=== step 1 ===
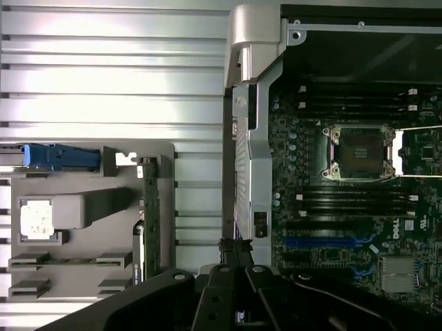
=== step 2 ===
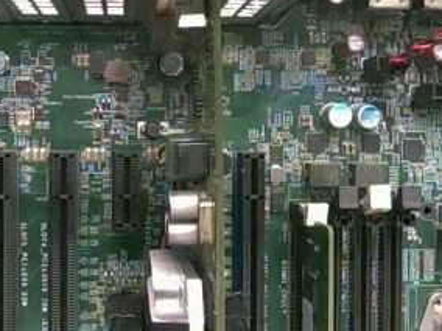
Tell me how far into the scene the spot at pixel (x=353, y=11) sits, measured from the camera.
roughly 21.2cm
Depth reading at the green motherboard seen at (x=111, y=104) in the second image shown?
roughly 20.3cm
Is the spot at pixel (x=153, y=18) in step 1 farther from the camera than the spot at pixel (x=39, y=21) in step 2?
yes
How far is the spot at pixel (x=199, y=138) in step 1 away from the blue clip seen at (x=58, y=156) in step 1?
roughly 17.9cm
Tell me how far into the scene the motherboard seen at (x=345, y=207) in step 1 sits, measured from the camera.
roughly 35.4cm
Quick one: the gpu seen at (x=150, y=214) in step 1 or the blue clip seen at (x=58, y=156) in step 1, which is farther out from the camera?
the gpu
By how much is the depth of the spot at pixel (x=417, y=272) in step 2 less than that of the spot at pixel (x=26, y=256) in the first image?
12.6cm
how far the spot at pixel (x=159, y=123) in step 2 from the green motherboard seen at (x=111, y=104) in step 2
roughly 1.7cm
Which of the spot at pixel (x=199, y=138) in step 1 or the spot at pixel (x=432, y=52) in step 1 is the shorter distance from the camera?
the spot at pixel (x=432, y=52) in step 1
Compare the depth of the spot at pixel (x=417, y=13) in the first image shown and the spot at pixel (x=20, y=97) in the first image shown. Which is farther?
the spot at pixel (x=20, y=97) in the first image shown
